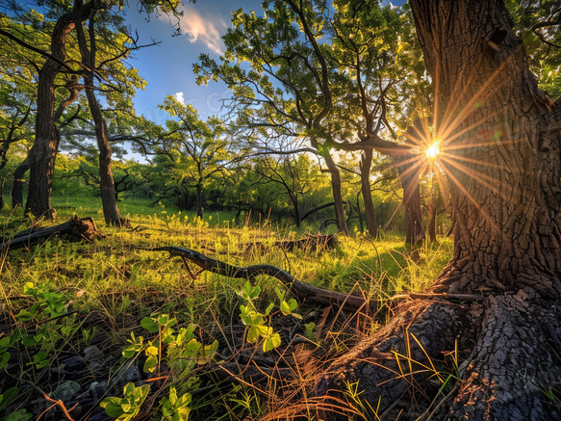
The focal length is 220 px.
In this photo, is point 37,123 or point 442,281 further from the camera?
point 37,123

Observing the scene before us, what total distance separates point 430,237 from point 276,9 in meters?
7.50

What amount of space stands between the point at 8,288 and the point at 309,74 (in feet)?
27.1

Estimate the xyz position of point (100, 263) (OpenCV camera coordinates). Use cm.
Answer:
(-238, 73, 342)

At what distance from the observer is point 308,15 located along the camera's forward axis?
21.4 ft

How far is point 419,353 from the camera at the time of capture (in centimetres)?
113

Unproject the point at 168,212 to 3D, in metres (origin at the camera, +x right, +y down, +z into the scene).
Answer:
(-9.91, 0.17, 22.37)

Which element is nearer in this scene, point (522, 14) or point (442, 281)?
point (442, 281)

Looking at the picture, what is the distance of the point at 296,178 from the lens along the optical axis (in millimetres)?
17050

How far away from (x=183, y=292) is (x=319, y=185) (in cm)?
1500

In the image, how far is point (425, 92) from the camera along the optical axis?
554cm

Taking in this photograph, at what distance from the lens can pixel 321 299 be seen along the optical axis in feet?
6.61

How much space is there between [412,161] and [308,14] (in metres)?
5.76

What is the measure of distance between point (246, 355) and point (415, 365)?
1053 millimetres

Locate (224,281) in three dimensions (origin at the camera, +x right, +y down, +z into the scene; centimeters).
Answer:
(-54, 76, 245)

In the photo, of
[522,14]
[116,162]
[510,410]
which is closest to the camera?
[510,410]

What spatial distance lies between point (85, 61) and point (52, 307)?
319 inches

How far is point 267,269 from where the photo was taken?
2347 millimetres

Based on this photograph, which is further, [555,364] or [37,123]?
[37,123]

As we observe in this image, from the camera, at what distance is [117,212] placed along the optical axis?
730 centimetres

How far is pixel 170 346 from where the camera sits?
4.29 feet

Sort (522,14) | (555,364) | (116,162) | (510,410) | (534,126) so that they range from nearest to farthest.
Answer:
(510,410), (555,364), (534,126), (522,14), (116,162)

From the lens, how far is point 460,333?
1.16 meters
